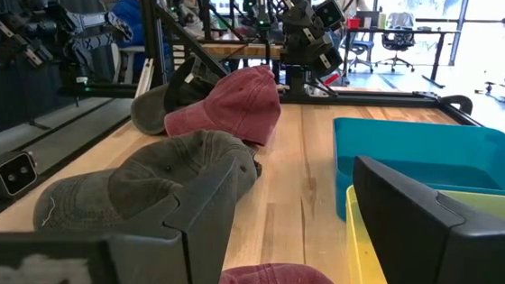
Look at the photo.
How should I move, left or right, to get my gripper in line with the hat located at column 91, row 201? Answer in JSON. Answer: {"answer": "left"}
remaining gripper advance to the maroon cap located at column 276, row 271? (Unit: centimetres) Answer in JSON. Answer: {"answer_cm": 7.4}
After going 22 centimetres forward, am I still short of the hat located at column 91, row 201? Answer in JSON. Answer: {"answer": false}
